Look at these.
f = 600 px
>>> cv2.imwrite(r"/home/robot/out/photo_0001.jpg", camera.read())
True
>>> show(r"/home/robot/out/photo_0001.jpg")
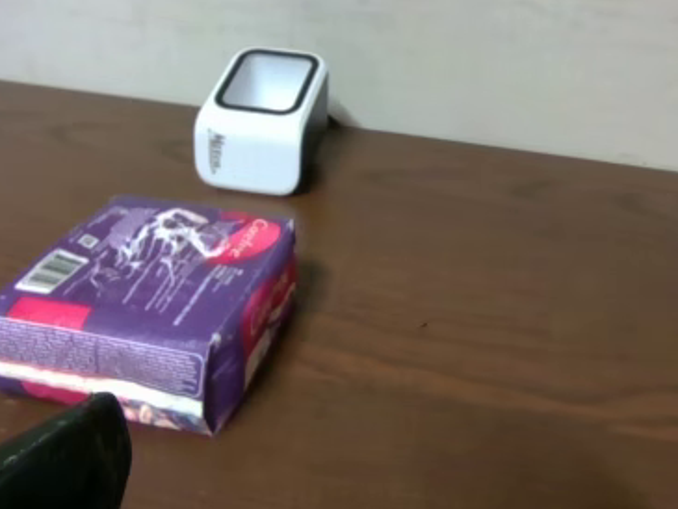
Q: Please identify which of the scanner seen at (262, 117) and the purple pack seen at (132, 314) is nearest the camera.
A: The purple pack.
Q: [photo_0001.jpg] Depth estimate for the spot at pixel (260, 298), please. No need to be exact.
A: Approx. 12 inches.
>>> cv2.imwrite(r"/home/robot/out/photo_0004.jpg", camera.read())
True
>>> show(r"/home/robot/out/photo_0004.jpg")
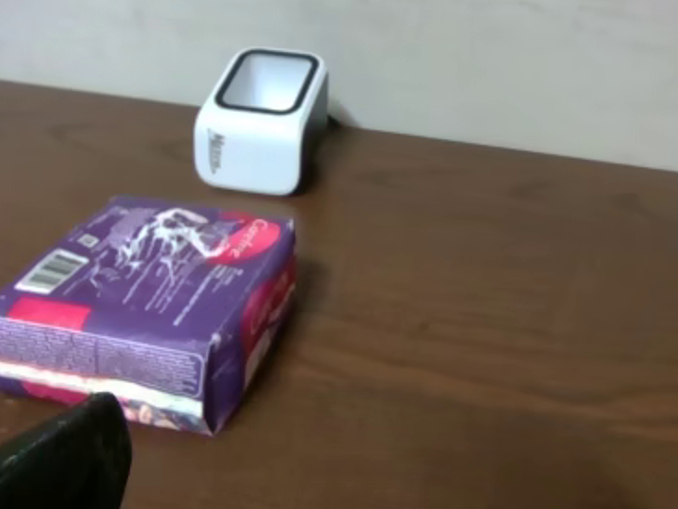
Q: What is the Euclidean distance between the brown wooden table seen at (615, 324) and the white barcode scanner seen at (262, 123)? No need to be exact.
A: Approx. 11 inches.
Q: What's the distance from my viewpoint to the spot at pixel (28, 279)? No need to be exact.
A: Approx. 12 inches.
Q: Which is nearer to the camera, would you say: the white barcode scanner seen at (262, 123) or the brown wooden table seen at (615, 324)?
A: The brown wooden table.
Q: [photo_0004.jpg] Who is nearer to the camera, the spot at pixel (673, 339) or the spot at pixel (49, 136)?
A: The spot at pixel (673, 339).
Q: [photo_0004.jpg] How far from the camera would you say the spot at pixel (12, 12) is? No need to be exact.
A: Approx. 26 inches.
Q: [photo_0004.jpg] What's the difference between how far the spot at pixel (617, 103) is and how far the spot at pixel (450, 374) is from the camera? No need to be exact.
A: Approx. 8 inches.
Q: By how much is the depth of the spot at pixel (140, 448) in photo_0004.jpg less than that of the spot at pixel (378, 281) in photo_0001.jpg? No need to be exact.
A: 4 inches.
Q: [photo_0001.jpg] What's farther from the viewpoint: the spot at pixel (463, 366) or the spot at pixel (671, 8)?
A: The spot at pixel (671, 8).
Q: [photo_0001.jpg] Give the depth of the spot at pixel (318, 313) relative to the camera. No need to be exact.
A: Approx. 15 inches.
